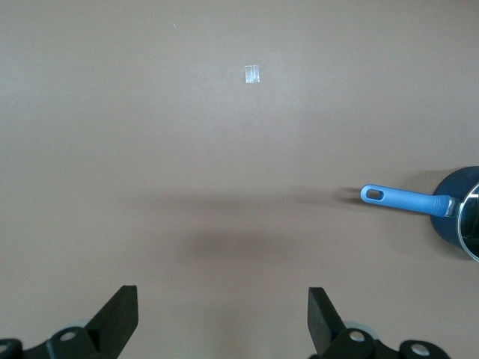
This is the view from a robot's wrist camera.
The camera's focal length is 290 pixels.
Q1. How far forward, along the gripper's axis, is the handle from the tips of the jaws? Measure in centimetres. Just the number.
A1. 29.0

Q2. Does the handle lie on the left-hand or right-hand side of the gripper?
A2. right

